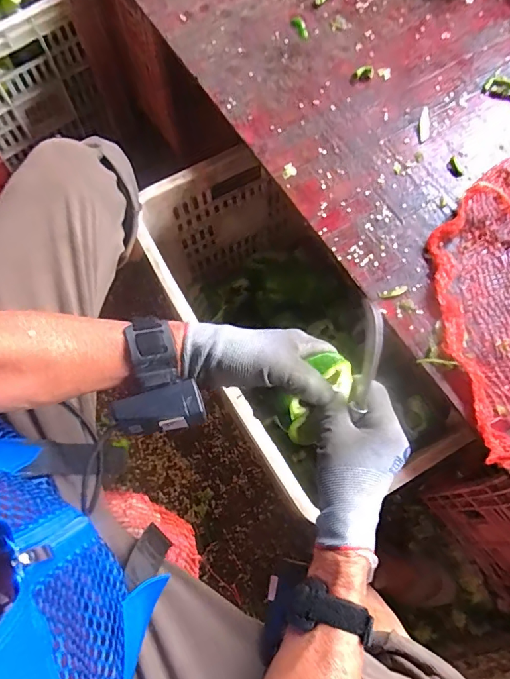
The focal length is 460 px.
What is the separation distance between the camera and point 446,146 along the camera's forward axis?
2.009 feet

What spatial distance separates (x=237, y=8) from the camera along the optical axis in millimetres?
717

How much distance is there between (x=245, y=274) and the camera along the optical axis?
3.012 feet

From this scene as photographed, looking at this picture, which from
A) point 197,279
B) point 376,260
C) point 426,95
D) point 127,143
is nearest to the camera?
point 376,260

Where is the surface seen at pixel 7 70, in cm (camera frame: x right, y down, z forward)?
(-41.7, -44.1, 86.9)

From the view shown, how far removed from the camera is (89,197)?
53.2 cm

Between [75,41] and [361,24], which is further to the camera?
[75,41]

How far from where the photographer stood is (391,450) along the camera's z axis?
35.6 cm

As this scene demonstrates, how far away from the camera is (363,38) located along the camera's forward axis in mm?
690

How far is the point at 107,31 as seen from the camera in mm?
882

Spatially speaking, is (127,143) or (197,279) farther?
(127,143)

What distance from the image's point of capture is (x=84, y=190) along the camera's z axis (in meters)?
0.53

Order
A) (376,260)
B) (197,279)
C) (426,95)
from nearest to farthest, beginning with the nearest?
(376,260) → (426,95) → (197,279)

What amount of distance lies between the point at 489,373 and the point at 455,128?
336mm

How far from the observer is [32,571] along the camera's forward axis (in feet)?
0.68

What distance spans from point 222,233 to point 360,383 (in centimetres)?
51.2

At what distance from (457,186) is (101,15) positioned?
0.67 meters

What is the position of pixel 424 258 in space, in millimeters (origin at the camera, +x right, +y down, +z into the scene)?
(198, -88, 546)

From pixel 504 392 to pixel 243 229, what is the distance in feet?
1.75

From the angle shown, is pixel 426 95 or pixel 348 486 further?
pixel 426 95

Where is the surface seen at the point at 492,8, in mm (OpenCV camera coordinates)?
(339, -458, 715)

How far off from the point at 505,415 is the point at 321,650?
307mm

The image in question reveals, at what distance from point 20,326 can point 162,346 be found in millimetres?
103
